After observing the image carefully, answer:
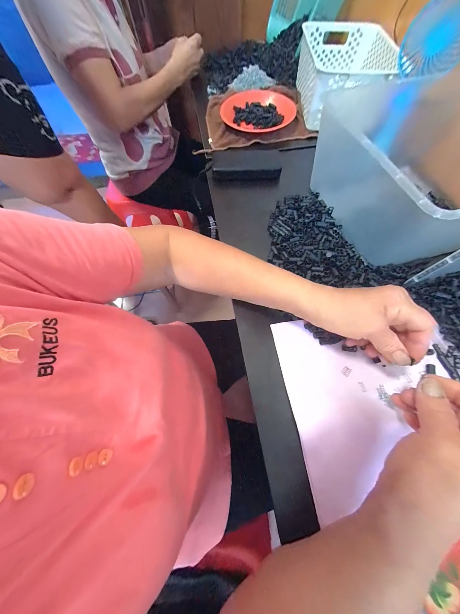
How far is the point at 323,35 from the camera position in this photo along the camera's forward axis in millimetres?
571

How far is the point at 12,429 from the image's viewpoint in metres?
0.13

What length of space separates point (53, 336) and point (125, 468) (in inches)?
5.23

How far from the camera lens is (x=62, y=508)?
0.14m

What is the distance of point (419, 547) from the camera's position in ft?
0.44

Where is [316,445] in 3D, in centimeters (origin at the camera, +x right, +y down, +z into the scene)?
(10.4, 16.6, 23.7)

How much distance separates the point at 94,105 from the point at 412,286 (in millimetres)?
951

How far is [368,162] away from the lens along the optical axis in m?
0.39

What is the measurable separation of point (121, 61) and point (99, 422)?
898 millimetres

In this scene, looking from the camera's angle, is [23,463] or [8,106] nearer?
[23,463]

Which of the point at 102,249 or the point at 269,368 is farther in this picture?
the point at 269,368

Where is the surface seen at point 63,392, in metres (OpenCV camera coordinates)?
(-0.132, 0.067, 0.155)

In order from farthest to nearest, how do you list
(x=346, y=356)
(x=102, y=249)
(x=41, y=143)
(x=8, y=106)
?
1. (x=41, y=143)
2. (x=8, y=106)
3. (x=346, y=356)
4. (x=102, y=249)

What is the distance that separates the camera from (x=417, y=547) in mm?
135

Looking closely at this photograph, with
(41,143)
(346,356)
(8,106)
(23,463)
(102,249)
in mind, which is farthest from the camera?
(41,143)

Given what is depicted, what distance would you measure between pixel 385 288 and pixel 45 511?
1.080 ft

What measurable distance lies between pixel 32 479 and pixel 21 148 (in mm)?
541

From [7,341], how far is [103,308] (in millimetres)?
83

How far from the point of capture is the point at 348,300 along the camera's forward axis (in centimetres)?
20.8

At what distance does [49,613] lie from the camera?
117 mm

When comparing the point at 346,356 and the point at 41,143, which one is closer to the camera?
the point at 346,356

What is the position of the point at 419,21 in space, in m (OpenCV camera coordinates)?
(0.335, -0.504, 0.348)

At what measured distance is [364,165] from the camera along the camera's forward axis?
392 mm
